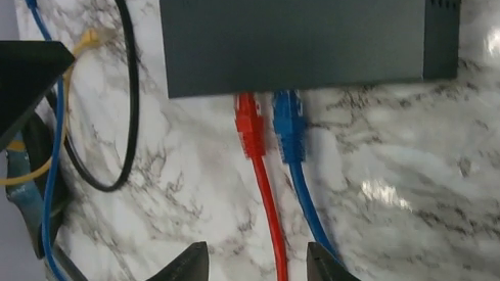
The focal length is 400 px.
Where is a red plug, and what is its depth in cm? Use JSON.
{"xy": [251, 126], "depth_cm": 20.2}
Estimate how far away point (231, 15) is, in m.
0.181
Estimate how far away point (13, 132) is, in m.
0.214
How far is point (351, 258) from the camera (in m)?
0.191
